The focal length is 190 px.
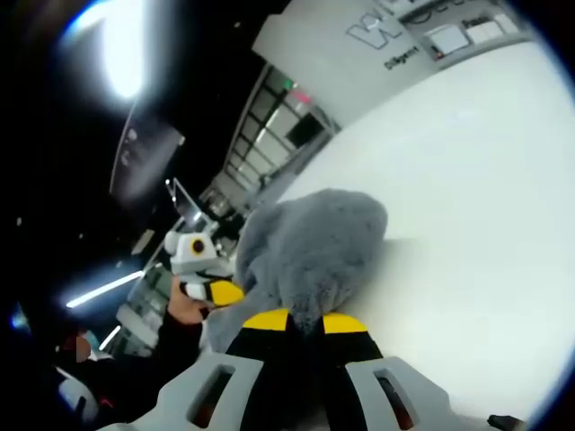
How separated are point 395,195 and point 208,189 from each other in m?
6.098

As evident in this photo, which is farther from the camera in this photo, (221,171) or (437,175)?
(221,171)

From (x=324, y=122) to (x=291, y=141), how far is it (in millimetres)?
1497

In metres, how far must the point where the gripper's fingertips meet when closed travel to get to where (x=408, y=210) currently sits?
0.123

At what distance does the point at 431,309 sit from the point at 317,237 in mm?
90

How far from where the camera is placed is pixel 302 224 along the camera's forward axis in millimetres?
134

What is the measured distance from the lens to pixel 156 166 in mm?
565

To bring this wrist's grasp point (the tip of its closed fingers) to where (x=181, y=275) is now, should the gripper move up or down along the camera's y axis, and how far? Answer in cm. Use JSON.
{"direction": "down", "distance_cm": 2.8}

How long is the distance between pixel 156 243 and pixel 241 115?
463.1cm

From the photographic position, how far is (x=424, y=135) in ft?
0.771

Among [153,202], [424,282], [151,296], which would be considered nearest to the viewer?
[424,282]

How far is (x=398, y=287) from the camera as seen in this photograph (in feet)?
0.391

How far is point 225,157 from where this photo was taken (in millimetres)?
5377

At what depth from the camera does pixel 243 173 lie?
578.5 cm

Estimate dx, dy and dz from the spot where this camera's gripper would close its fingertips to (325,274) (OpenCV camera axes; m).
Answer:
(0.005, -0.024, -0.014)

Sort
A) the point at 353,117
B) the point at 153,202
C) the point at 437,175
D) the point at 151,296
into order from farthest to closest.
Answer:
1. the point at 151,296
2. the point at 353,117
3. the point at 153,202
4. the point at 437,175

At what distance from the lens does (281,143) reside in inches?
165.63

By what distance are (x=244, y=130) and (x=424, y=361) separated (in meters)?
5.191

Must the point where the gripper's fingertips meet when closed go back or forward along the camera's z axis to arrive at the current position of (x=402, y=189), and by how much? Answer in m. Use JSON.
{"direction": "forward", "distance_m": 0.069}

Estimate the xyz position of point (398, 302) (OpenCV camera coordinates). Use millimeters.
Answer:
(68, 54, 110)

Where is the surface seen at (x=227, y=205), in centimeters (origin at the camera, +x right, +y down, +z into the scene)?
(-202.3, -52.9, 505.9)

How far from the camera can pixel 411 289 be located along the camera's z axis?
10.9 cm

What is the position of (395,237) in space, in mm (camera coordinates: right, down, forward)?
(87, 12, 156)

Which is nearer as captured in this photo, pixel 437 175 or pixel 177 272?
pixel 437 175

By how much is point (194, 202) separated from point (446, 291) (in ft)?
2.368

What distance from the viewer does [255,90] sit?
3135 millimetres
